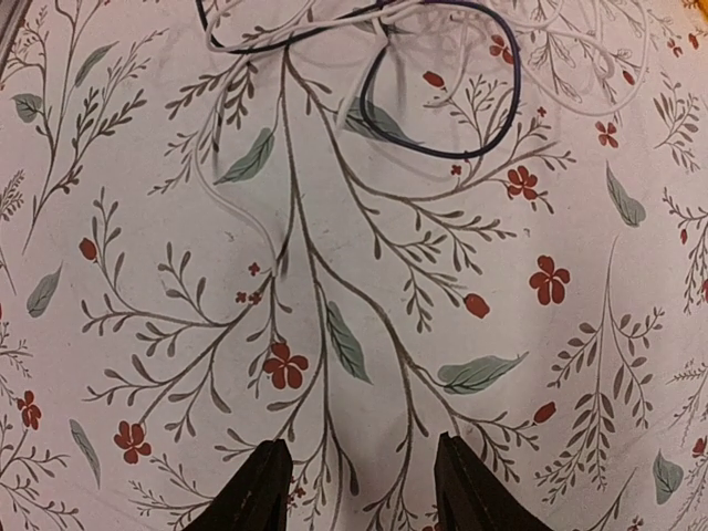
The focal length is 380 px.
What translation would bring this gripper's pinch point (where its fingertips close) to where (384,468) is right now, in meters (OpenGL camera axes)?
(0.009, -0.019, -0.024)

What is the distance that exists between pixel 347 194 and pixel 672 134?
0.502 feet

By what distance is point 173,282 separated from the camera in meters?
0.122

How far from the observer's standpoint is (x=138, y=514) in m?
0.116

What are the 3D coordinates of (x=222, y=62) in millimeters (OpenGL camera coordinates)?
(-52, 79, -128)

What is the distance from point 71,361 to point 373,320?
124mm

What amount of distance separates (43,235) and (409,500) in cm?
18.3

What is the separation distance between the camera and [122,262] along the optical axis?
0.404 feet

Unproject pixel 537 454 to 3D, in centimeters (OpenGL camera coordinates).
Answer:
(6.7, -7.1, -11.6)

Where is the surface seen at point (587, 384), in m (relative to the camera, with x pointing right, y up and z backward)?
(0.087, -0.046, -0.118)

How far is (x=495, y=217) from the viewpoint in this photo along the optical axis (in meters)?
0.123

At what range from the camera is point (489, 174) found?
0.405 feet

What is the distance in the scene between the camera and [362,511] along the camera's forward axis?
0.380ft

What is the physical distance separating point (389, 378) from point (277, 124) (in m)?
0.096

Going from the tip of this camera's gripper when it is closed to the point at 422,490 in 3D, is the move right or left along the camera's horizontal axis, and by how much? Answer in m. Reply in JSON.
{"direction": "right", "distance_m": 0.022}

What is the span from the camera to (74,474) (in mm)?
117

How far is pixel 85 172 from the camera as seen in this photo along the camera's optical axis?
0.126 metres

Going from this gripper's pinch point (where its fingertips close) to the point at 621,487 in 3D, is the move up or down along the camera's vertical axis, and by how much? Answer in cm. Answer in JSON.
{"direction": "down", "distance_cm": 4.4}

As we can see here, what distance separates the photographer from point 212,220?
12.4cm

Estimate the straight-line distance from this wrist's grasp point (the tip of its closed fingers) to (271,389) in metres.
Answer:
0.041

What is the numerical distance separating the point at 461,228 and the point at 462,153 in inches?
1.06

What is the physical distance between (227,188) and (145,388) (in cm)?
8.0
